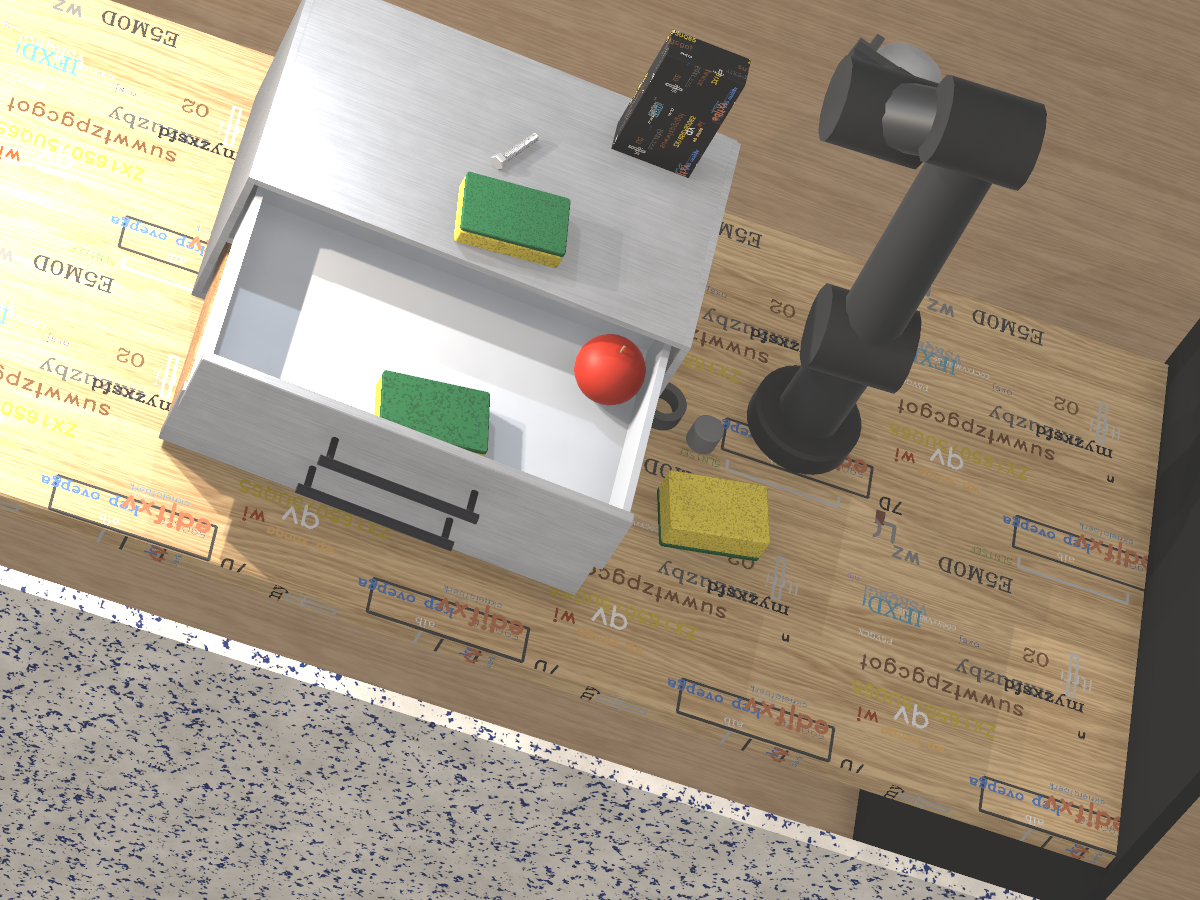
Is the camera closer to pixel (x=558, y=742) than to the sponge seen at (x=512, y=219)? Write 1 for yes and 0 for no.
0
By how much does the camera's distance to pixel (x=1014, y=271) exceed its distance to pixel (x=724, y=523) (m)?
About 1.60 m
Depth estimate for pixel (x=664, y=495), please. In m, please.
About 5.27 m
depth of the bolt seen at (x=513, y=151)
In m, please.
About 5.18 m
Quick one: depth of the bowl seen at (x=912, y=60) (m)?
About 5.36 m
Does pixel (x=822, y=466) or pixel (x=1005, y=208) sit farther from the camera?
Pixel (x=1005, y=208)
